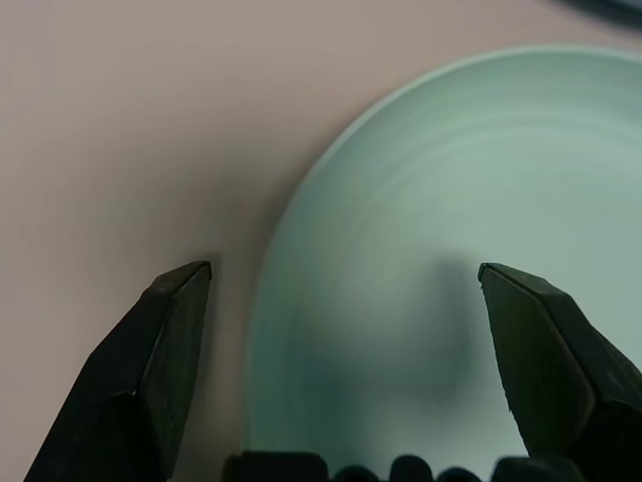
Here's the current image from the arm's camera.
Now find how far point (561, 174) is from point (443, 345). In centimeters, please. Number only.

7.1

By how much does the camera's distance to point (390, 449) exceed its distance to point (618, 474)? In centimeters, please. Number only.

6.4

depth of point (170, 10)
In centimeters, please. Number only.

15.7

